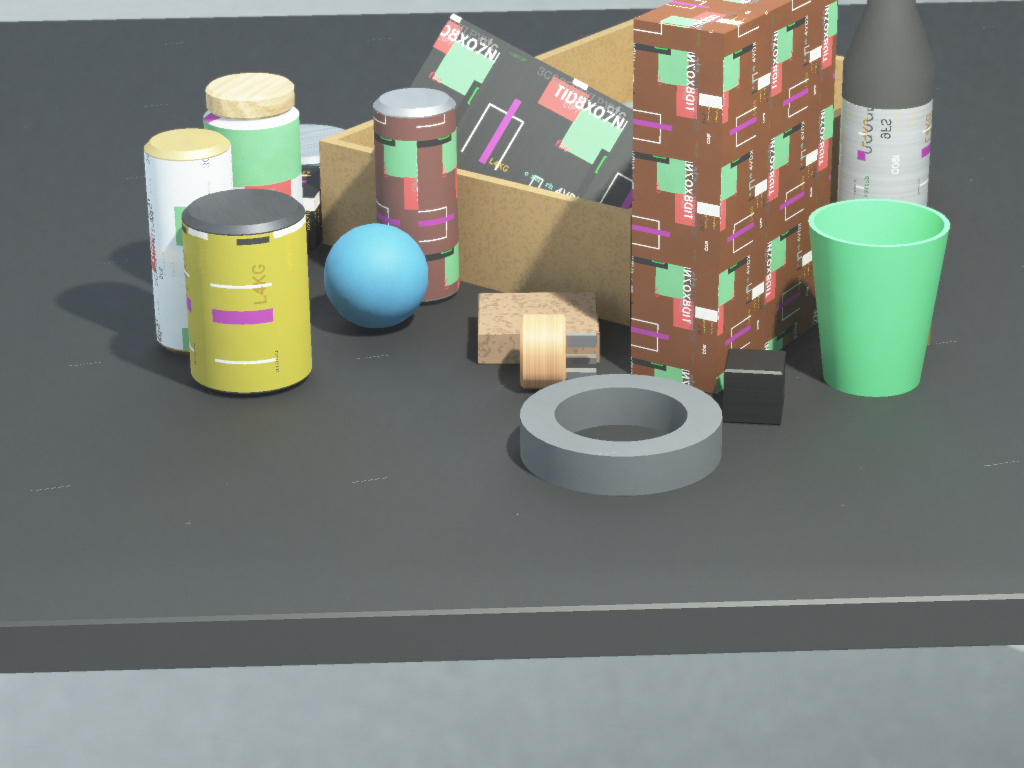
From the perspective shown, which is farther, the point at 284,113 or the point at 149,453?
the point at 284,113

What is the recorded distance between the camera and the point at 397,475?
1.498 meters

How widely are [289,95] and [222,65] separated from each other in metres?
0.591

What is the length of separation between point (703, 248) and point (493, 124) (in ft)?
0.828

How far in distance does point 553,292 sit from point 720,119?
0.214m

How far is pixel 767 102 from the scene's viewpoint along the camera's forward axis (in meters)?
1.571

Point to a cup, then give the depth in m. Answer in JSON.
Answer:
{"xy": [875, 291], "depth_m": 1.556}

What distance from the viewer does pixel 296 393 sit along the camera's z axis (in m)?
1.605

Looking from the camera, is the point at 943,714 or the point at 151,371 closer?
the point at 151,371

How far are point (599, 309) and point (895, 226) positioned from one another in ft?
0.677

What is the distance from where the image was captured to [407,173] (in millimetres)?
1695

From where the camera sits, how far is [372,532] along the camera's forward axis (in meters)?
1.432

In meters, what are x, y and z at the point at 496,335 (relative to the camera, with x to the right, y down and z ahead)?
(-0.010, -0.030, 1.635)

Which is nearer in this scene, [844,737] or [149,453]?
[149,453]

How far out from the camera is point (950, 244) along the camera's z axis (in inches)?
72.02

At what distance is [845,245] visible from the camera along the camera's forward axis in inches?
60.94

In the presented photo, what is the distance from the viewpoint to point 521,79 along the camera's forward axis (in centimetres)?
176.5

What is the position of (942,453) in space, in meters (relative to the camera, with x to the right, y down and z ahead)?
(0.246, 0.040, 1.517)

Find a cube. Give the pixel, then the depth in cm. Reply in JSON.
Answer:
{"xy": [754, 386], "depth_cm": 154.6}
